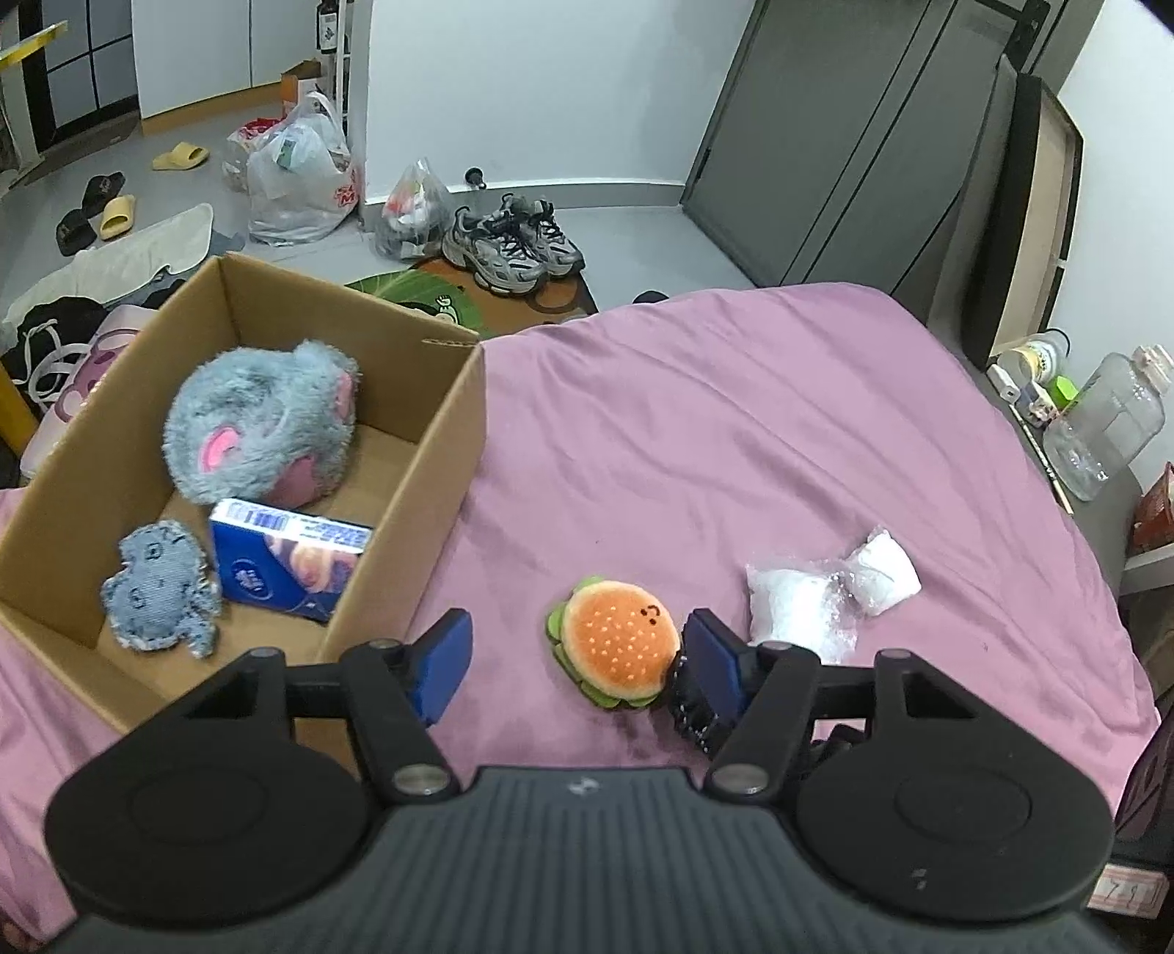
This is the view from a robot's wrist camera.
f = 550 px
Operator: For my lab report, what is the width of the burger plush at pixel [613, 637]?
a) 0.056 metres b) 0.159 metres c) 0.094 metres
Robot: a
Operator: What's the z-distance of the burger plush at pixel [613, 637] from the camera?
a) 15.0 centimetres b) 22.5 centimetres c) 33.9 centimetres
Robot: b
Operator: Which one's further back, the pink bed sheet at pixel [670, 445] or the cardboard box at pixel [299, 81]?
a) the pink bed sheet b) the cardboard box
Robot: b
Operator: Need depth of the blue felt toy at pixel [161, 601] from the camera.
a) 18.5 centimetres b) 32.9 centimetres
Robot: a
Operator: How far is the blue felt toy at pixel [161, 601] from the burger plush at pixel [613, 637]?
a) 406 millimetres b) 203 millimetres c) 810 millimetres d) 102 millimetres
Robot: b
